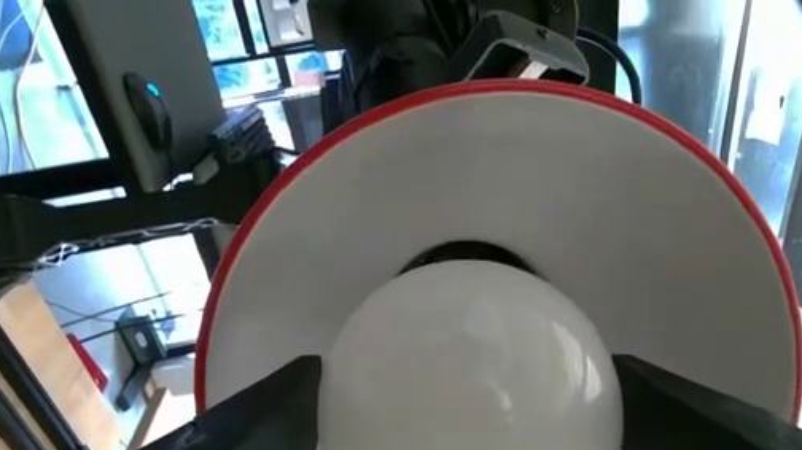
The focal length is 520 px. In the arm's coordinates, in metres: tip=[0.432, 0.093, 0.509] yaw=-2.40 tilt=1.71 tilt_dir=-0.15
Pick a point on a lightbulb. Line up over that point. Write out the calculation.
Lightbulb: at (467, 409)
Where the gripper would land: (470, 374)
Offset right in the picture ~ 0.008 m
Offset up in the picture ~ -0.019 m
Picture right, in the arm's axes = (cos(yaw), sin(yaw)) = (cos(-2.40), sin(-2.40)) = (-0.737, -0.675)
Picture up, in the arm's axes = (-sin(yaw), cos(yaw)) = (0.675, -0.737)
Move = offset right * picture right + offset up * picture up = 0.008 * (-0.737, -0.675) + (-0.019) * (0.675, -0.737) = (-0.019, 0.009) m
New position = tip + move = (0.432, 0.093) + (-0.019, 0.009) = (0.413, 0.102) m
Distance to move = sqrt((-0.019)**2 + 0.009**2) = 0.021 m
Lined up before moving (within 0.02 m)? 0.021 >= 0.02, so no
